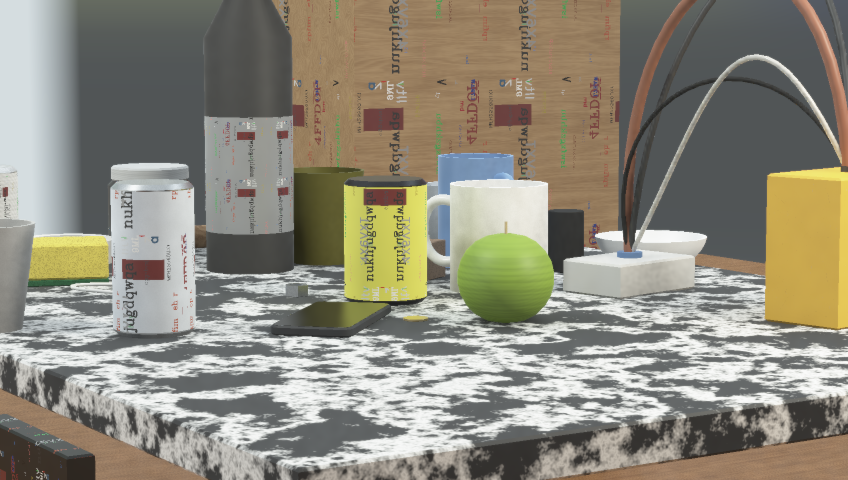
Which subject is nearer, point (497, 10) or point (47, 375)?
point (47, 375)

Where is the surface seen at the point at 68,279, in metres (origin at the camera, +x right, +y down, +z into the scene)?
(-0.337, 0.037, 1.879)

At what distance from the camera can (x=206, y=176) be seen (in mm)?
1978

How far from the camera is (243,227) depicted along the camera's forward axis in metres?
1.95

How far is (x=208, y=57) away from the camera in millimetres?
1955

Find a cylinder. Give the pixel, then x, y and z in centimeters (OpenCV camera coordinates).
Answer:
(565, 236), at (14.0, -0.3, 196.5)

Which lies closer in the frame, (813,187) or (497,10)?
(813,187)

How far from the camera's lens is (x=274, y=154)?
195.6 cm

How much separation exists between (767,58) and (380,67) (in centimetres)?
245.5

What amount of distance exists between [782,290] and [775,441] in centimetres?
34.6

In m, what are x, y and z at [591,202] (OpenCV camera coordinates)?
(0.373, -0.084, 4.416)

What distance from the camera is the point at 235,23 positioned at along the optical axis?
6.365ft

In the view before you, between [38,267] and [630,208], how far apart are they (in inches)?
21.99

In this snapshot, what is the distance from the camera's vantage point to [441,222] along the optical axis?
201.7cm

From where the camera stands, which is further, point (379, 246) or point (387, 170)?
point (387, 170)

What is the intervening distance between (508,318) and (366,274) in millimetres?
168

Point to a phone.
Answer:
[331,319]

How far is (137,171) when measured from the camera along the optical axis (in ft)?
6.76

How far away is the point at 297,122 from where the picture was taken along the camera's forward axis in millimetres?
4270
